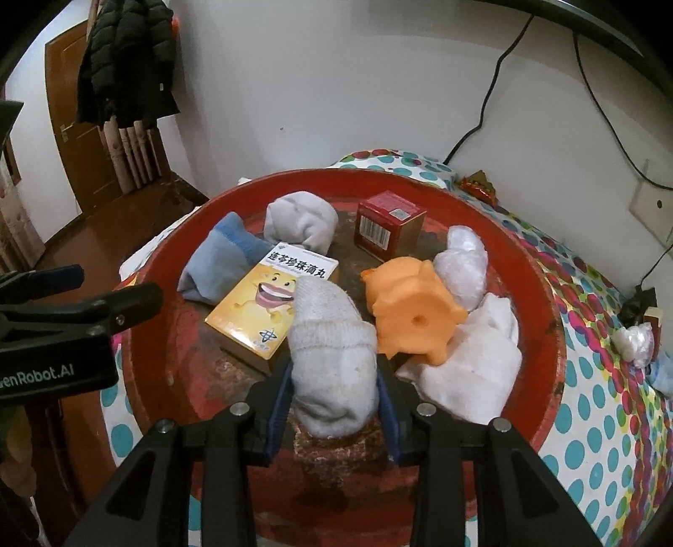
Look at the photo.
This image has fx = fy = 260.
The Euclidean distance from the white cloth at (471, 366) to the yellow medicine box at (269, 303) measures 12 cm.
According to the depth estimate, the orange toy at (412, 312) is 12 cm from the camera.
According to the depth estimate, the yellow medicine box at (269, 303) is 15 cm from the camera.
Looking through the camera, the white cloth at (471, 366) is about 11 cm away.
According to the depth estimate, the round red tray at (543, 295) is 16 cm from the camera.
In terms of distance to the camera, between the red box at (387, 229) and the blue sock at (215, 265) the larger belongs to the red box.
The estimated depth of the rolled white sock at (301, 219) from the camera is 20 cm.
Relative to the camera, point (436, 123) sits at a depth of 32 cm.
